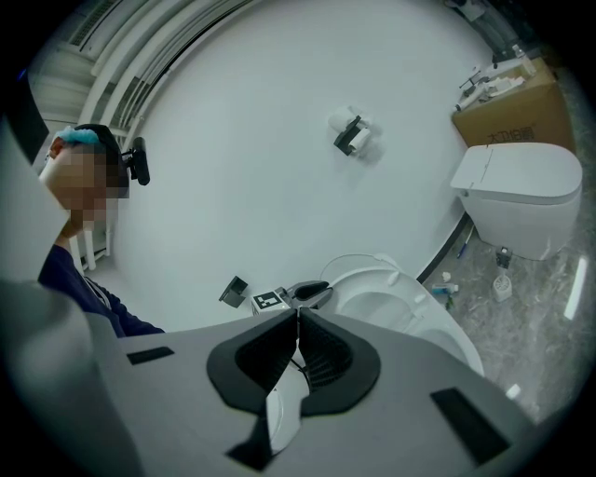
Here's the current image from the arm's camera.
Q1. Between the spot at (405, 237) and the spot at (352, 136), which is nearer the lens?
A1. spot at (352, 136)

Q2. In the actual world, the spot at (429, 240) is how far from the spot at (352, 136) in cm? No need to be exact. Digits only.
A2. 81

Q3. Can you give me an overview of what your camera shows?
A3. I see a white wall with a white toilet on a grey marbled floor, and a cardboard box with items on top behind it. A person in dark blue with a blurred face is at the left, wearing a head-mounted device. My black gripper jaws are at the bottom, near a white toilet seat and a small black-and-white square marker.

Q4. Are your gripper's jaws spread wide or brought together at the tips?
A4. Together at the tips, so closed or nearly so.

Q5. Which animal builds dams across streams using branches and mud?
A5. The beaver.

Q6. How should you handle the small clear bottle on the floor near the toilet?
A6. Grip it gently and keep it upright.

